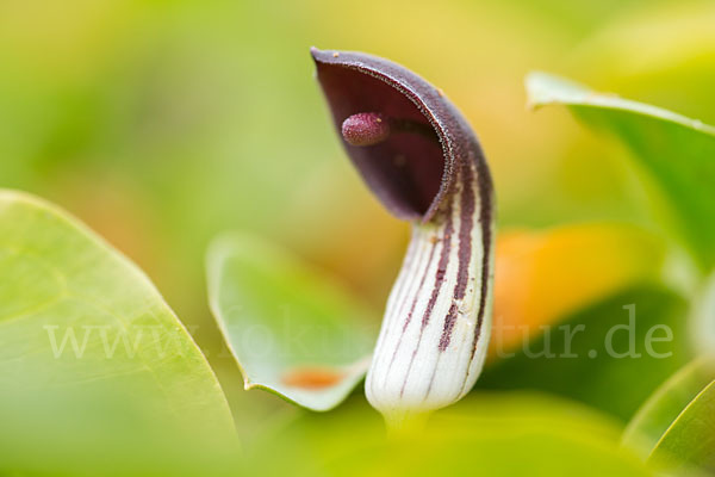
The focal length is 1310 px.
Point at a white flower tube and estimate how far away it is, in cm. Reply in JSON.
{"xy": [441, 221], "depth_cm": 15.1}
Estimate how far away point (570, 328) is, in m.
0.181
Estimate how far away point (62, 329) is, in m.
0.145
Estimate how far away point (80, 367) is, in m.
0.143
